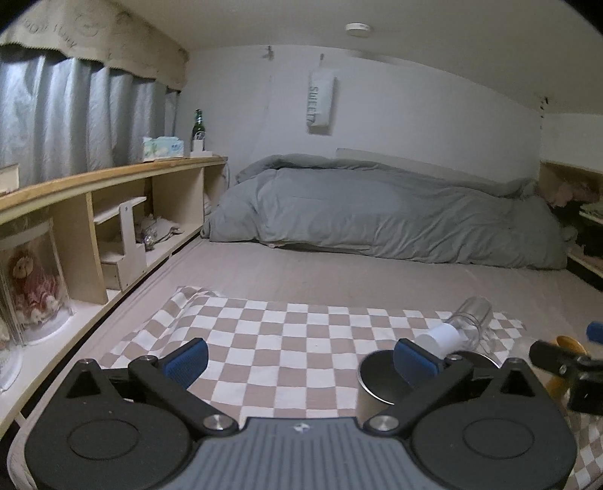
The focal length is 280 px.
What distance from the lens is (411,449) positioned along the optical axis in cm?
5.0

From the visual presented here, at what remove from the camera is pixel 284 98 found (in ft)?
3.98

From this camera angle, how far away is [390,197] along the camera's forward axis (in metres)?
1.15

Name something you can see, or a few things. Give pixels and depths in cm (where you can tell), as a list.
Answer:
- cloth [286,332]: 47.4 cm
- wooden shelf [113,211]: 52.5 cm
- grey duvet [377,215]: 108.6 cm
- clear glass [471,319]

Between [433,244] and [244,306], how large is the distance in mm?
885

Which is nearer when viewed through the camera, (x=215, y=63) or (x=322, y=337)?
(x=322, y=337)

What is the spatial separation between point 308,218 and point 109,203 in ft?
2.30

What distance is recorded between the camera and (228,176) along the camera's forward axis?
50.57 inches

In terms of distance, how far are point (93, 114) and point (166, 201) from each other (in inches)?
20.45

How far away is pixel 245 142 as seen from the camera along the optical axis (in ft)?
4.30

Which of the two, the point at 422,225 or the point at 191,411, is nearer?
the point at 191,411

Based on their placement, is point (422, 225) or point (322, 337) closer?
point (322, 337)

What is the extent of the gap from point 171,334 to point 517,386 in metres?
0.49

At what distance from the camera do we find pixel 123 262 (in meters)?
0.57

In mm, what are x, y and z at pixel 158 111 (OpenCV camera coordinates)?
(-667, -766, 1035)

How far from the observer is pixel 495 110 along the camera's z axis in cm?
113.9

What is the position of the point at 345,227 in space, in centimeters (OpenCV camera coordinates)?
(17.3, -18.3, 106.5)

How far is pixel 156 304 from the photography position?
0.59 m
